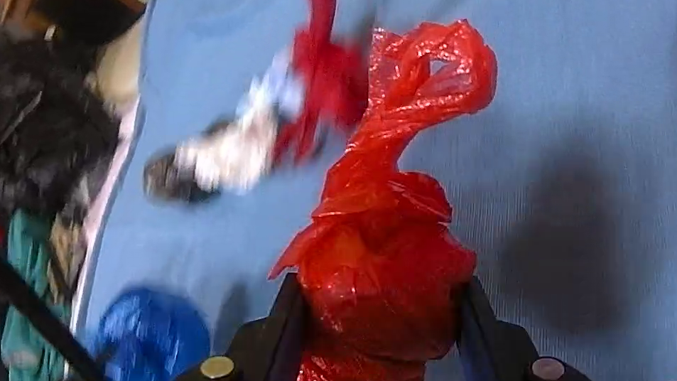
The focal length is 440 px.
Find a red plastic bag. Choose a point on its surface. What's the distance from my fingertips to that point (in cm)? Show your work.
Where the fingertips would meet: pixel (380, 288), depth ≈ 12.9 cm
Red plastic bag: pixel (382, 270), depth ≈ 10.0 cm
Forward = object depth − fingertip depth = 10.0 − 12.9 = -2.9 cm
Right of the fingertips ≈ 0.0 cm
Down from the fingertips ≈ -1.3 cm
Total distance = √(forward² + right² + down²) = √((-2.9)² + 0.0² + (-1.3)²) = 3.2 cm
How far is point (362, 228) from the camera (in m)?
0.114
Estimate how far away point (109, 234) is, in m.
0.529
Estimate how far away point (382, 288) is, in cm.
9.8
